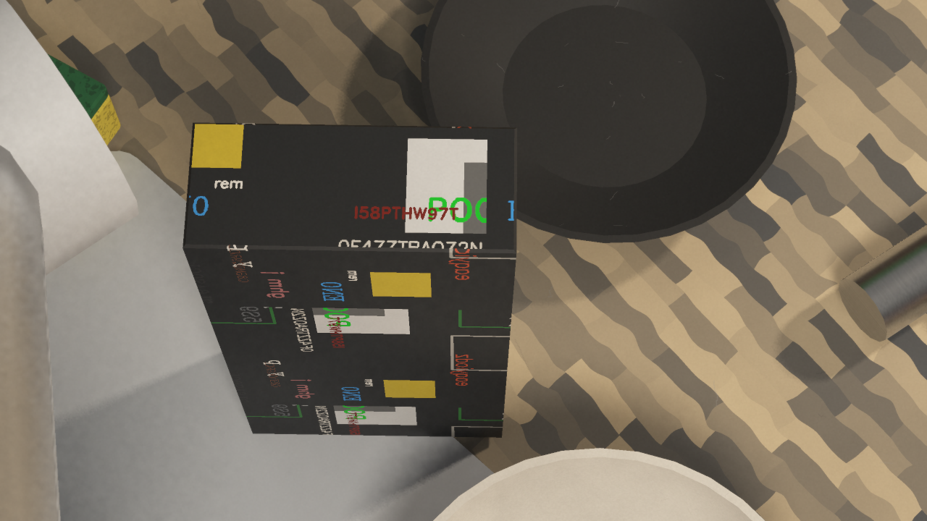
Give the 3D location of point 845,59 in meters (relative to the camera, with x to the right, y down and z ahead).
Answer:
(0.150, -0.079, 0.704)

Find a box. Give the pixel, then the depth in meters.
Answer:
[358,273], 0.495 meters

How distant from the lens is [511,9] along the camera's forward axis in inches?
27.60

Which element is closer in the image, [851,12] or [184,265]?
[184,265]

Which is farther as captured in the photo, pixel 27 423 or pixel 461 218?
pixel 461 218

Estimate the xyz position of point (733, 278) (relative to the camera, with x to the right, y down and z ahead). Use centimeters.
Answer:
(10.1, 0.7, 67.0)

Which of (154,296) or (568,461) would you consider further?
(154,296)

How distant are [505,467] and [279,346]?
12.4cm

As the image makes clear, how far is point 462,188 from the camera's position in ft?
1.594

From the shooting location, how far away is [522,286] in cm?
66.8

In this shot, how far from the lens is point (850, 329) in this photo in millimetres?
662

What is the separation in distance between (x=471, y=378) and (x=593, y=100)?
15.7 cm

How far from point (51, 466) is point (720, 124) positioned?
0.447m

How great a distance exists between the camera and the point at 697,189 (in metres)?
0.667

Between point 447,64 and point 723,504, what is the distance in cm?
20.2

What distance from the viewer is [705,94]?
2.276 feet

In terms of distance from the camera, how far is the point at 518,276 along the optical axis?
0.670m

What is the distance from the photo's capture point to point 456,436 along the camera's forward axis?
0.643 metres
